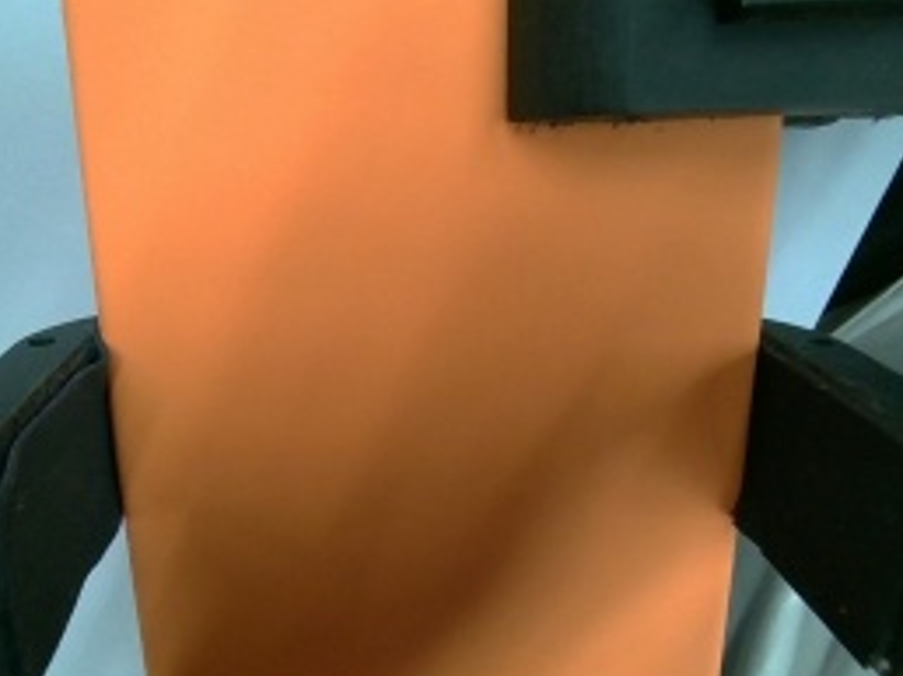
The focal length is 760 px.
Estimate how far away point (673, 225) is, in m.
0.077
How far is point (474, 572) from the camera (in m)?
0.087
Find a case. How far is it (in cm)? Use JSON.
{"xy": [421, 327], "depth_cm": 8.0}
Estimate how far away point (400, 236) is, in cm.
7.8
